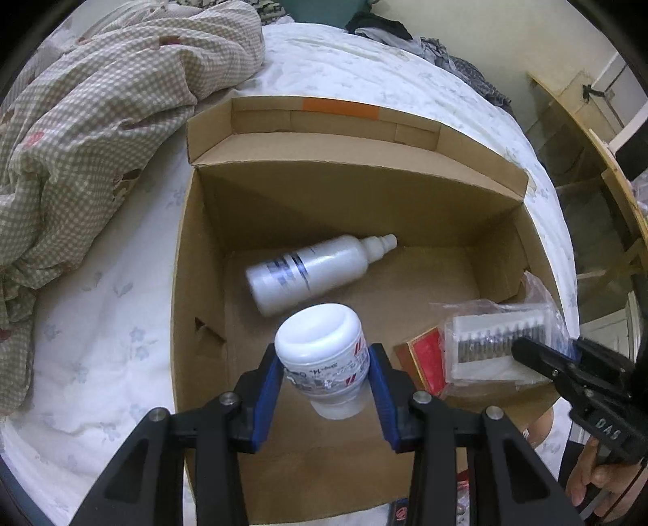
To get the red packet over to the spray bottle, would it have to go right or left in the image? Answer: left
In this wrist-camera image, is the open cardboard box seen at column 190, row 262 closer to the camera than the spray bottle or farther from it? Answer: closer
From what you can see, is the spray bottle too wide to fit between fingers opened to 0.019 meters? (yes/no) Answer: Yes.
